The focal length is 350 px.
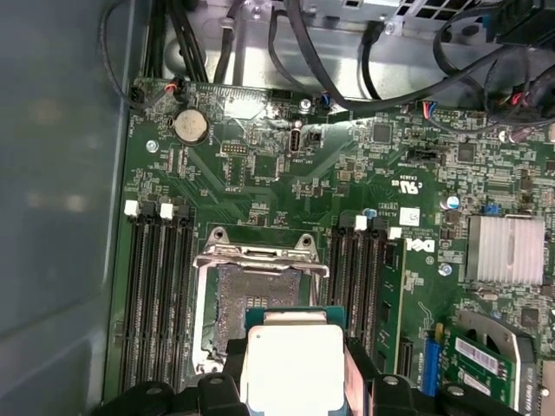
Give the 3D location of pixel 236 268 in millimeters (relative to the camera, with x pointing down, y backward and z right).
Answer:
(35, -213, -24)

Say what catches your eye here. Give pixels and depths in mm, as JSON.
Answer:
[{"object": "shiny silver square cpu", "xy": [290, 363], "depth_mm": 144}, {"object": "open socket", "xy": [251, 290], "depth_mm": 212}]

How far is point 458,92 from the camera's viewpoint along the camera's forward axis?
0.789ft

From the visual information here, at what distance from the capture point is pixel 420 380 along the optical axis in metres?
0.221

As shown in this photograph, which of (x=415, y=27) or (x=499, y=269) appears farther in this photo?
(x=415, y=27)

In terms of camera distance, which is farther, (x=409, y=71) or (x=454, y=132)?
(x=409, y=71)

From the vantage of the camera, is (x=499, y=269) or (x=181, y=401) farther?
(x=499, y=269)

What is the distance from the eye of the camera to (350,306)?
216 mm

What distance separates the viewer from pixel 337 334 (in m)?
0.145

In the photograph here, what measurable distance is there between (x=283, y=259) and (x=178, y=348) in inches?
3.40

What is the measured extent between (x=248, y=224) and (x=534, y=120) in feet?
0.655

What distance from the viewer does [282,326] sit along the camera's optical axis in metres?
0.148

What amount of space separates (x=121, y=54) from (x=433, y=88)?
0.192 m

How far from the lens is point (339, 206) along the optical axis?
8.74 inches

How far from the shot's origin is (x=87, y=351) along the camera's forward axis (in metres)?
0.196

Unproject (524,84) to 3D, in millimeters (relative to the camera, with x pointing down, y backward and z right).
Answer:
(-81, -217, 158)

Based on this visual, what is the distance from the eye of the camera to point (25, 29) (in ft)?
0.408

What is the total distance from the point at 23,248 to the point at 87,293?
0.201 ft
